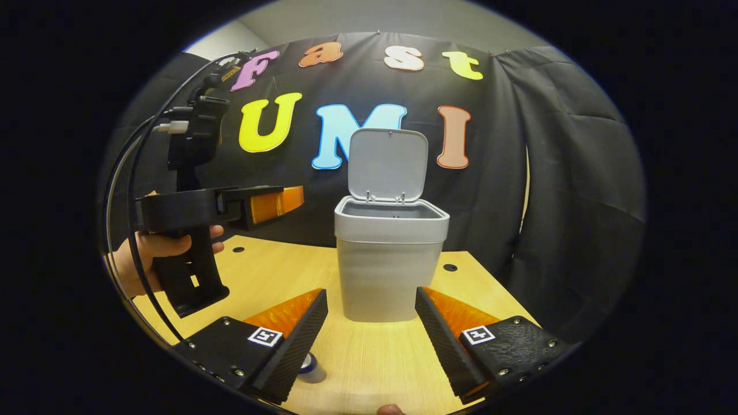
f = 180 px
<question>Can I get the width of the white desktop bin?</question>
<answer>7.2 inches wide.</answer>
<question>Give the depth of the white desktop bin relative to the camera.</question>
<answer>10.8 inches, roughly.</answer>
